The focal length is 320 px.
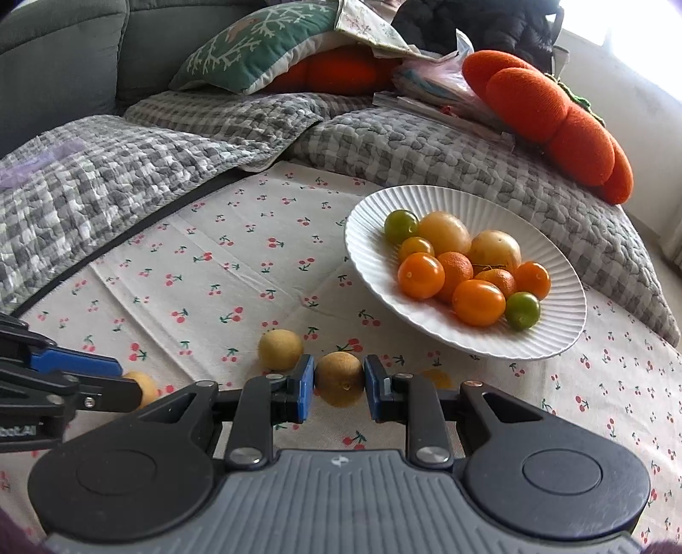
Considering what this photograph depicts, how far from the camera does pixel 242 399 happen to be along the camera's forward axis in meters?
0.080

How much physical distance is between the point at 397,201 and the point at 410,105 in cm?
28.2

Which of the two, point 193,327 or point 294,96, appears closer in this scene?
point 193,327

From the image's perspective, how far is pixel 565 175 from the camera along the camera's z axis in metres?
0.361

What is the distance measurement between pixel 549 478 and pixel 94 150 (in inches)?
18.93

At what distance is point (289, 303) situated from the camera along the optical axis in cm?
23.5

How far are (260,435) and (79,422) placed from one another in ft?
0.572

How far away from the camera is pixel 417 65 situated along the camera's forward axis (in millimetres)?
500

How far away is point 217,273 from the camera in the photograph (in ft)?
0.820

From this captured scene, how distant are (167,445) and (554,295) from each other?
0.280 m

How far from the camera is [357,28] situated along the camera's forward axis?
0.436 metres

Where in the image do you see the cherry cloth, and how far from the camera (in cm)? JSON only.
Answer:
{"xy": [239, 272], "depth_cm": 25.2}

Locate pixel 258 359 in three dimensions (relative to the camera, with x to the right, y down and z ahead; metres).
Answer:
(-0.050, 0.045, 0.197)

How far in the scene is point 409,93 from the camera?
1.714ft

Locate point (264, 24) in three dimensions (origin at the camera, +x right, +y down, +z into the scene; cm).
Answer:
(-12.4, -45.7, 39.3)

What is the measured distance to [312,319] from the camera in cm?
22.6

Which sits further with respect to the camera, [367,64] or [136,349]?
[367,64]

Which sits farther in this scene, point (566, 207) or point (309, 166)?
point (309, 166)
